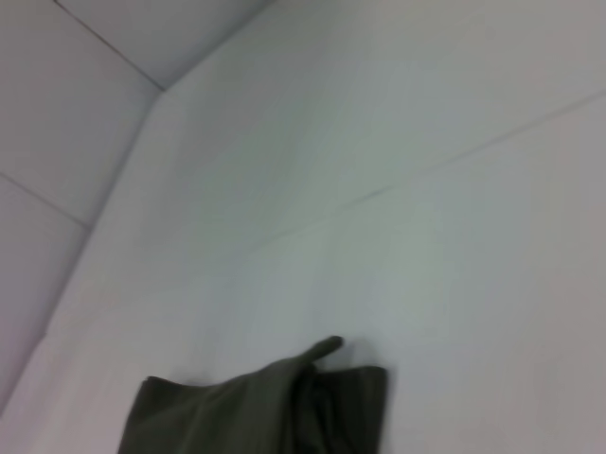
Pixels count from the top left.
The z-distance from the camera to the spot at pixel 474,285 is 352 mm.
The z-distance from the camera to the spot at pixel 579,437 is 263 mm.
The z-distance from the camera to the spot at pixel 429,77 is 518 mm.
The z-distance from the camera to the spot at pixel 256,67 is 892 mm.
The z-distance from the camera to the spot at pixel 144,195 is 949 mm.
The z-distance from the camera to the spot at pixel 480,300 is 343 mm.
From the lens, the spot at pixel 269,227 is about 580 mm away.
